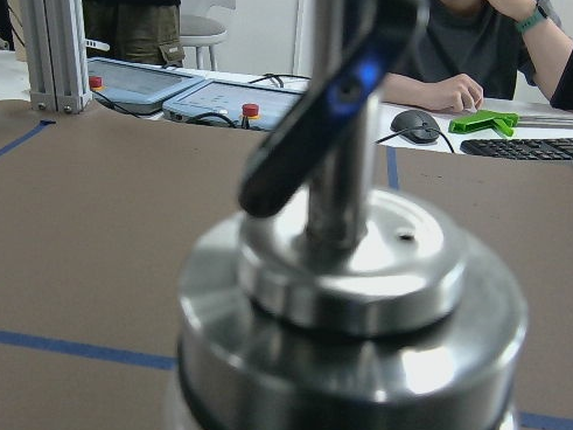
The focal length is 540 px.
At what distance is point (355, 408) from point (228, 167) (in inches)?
17.67

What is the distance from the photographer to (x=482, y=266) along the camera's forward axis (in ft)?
0.538

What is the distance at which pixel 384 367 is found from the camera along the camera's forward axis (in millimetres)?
128

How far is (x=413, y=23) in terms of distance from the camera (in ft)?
0.395

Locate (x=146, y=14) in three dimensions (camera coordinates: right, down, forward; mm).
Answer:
(-410, -586, 1571)

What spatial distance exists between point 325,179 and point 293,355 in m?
0.045

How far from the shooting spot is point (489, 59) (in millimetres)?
1287

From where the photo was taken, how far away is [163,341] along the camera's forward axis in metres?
0.319

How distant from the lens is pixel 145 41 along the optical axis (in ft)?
5.261

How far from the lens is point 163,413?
0.892ft

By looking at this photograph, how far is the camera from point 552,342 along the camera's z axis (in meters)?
0.350

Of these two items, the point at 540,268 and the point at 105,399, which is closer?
the point at 105,399

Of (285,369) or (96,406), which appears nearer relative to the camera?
(285,369)

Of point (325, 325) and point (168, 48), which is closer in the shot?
point (325, 325)

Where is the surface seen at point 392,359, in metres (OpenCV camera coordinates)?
(0.025, 0.034, 0.130)

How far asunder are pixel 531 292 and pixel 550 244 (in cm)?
8.7

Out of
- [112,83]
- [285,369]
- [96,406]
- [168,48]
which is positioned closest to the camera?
[285,369]

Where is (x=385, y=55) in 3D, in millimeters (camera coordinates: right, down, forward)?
(22, -36, 123)

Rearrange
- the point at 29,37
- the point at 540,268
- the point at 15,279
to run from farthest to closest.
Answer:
the point at 29,37 → the point at 540,268 → the point at 15,279

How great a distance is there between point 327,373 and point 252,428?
0.024 meters

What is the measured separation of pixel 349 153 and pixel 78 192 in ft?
1.307

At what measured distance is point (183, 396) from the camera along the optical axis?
5.94 inches

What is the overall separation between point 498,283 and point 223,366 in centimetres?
8.3
